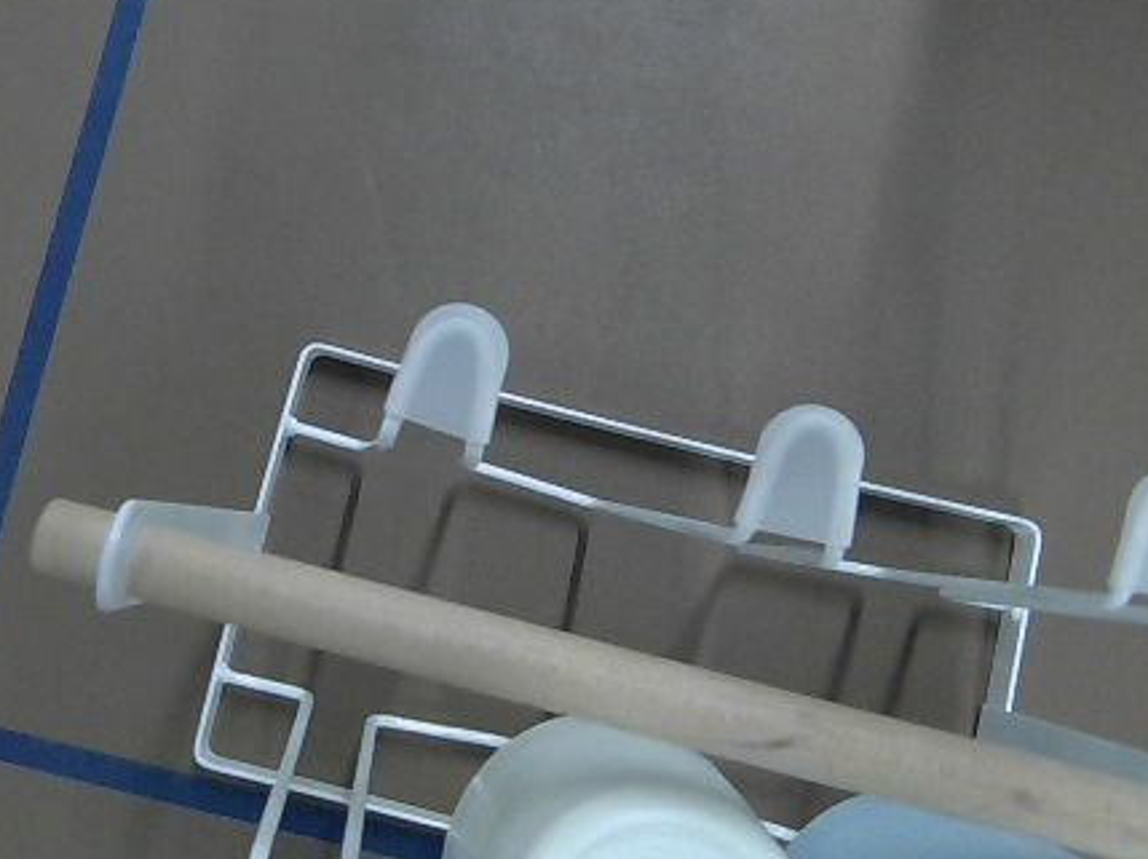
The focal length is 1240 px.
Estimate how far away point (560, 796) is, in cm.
23.3
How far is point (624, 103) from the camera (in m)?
0.399
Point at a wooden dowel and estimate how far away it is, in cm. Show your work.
Location: (1127, 822)
Edges: (690, 745), (709, 672)
Span in pixels = sqrt((709 - 690)**2 + (745 - 672)**2) = 75 px
Real span ~ 1.2 cm
Depth = focal length * real span / span in pixels = 1240 * 1.2 / 75 = 19.8 cm
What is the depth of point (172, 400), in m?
0.392
